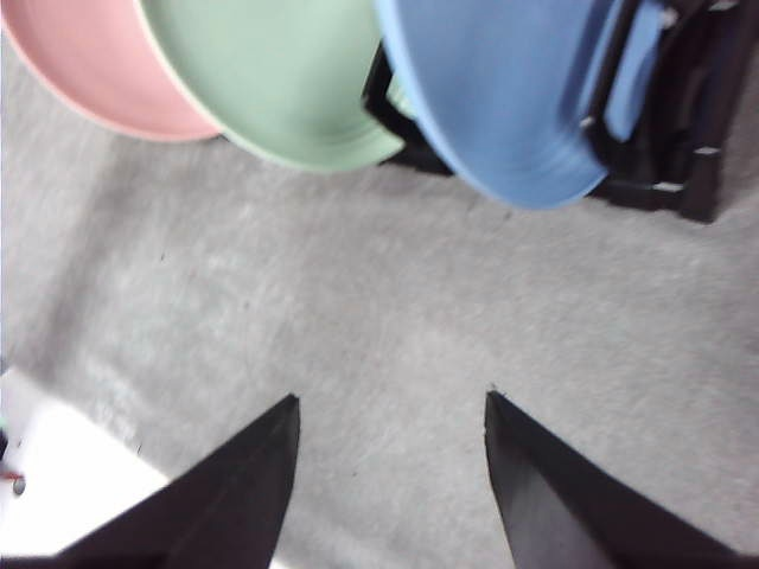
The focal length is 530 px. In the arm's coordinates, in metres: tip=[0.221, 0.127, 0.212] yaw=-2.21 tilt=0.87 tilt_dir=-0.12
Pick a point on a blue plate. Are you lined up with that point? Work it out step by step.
Blue plate: pixel (496, 74)
Where the gripper would land if lowered straight down: (572, 450)
Gap right in the image ≈ 0.008 m (as if seen from straight overhead; perspective puts the point's pixel left of the landing spot)
Gap up in the image ≈ 0.150 m
Image right, in the arm's axes = (cos(yaw), sin(yaw)) = (cos(-2.21), sin(-2.21)) = (-0.597, -0.803)
Image up, in the arm's axes = (-sin(yaw), cos(yaw)) = (0.803, -0.597)
Move = gap right × image right + gap up × image up = 0.008 × (-0.597, -0.803) + 0.150 × (0.803, -0.597) = (0.116, -0.096) m
Goal = tip + move = (0.221, 0.127) + (0.116, -0.096) = (0.337, 0.031) m
Distance to move = √(0.116² + (-0.096)²) = 0.151 m
Lined up (within 0.02 m)? 0.151 ≥ 0.02, so no
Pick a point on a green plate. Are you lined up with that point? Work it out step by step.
Green plate: pixel (275, 70)
Where the gripper would land if lowered straight down: (572, 450)
Gap right in the image ≈ -0.122 m
Gap up in the image ≈ 0.210 m
Image right, in the arm's axes = (cos(yaw), sin(yaw)) = (cos(-2.21), sin(-2.21)) = (-0.597, -0.803)
Image up, in the arm's axes = (-sin(yaw), cos(yaw)) = (0.803, -0.597)
Move = gap right × image right + gap up × image up = -0.122 × (-0.597, -0.803) + 0.210 × (0.803, -0.597) = (0.241, -0.027) m
Goal = tip + move = (0.221, 0.127) + (0.241, -0.027) = (0.462, 0.100) m
Distance to move = √(0.241² + (-0.027)²) = 0.243 m
Lined up (within 0.02 m)? 0.243 ≥ 0.02, so no
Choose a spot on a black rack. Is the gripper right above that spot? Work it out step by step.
Black rack: pixel (668, 166)
Where the gripper would land if lowered straight down: (572, 450)
Gap right in the image ≈ 0.066 m
Gap up in the image ≈ 0.131 m
Image right, in the arm's axes = (cos(yaw), sin(yaw)) = (cos(-2.21), sin(-2.21)) = (-0.597, -0.803)
Image up, in the arm's axes = (-sin(yaw), cos(yaw)) = (0.803, -0.597)
Move = gap right × image right + gap up × image up = 0.066 × (-0.597, -0.803) + 0.131 × (0.803, -0.597) = (0.066, -0.131) m
Goal = tip + move = (0.221, 0.127) + (0.066, -0.131) = (0.287, -0.004) m
Distance to move = √(0.066² + (-0.131)²) = 0.147 m
Lined up (within 0.02 m)? 0.147 ≥ 0.02, so no
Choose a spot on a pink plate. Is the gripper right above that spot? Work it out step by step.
Pink plate: pixel (88, 48)
Where the gripper would land if lowered straight down: (572, 450)
Gap right in the image ≈ -0.287 m
Gap up in the image ≈ 0.282 m
Image right, in the arm's axes = (cos(yaw), sin(yaw)) = (cos(-2.21), sin(-2.21)) = (-0.597, -0.803)
Image up, in the arm's axes = (-sin(yaw), cos(yaw)) = (0.803, -0.597)
Move = gap right × image right + gap up × image up = -0.287 × (-0.597, -0.803) + 0.282 × (0.803, -0.597) = (0.398, 0.062) m
Goal = tip + move = (0.221, 0.127) + (0.398, 0.062) = (0.619, 0.189) m
Distance to move = √(0.398² + 0.062²) = 0.403 m
Lined up (within 0.02 m)? 0.403 ≥ 0.02, so no
